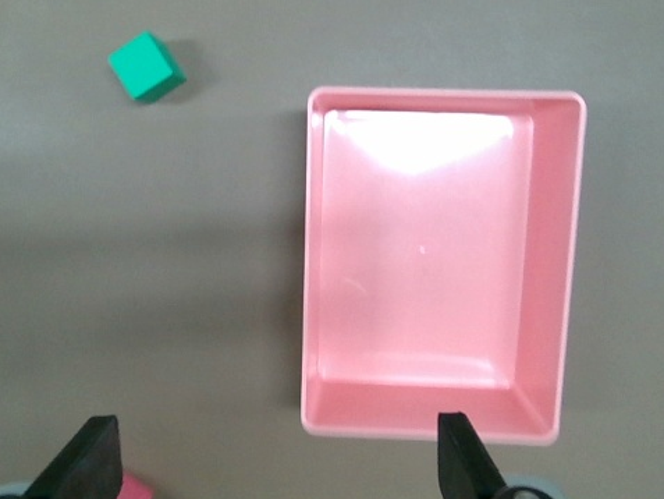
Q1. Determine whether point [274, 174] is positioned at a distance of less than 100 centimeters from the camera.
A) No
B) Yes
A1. B

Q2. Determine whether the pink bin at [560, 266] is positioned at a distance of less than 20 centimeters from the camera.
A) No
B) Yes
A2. A

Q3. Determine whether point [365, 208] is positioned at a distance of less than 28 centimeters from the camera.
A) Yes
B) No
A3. B

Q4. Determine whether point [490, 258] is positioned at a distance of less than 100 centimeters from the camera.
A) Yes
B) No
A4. A

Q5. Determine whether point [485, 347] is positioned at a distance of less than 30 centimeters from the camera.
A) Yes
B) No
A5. B

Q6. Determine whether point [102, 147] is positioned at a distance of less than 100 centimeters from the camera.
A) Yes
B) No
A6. A

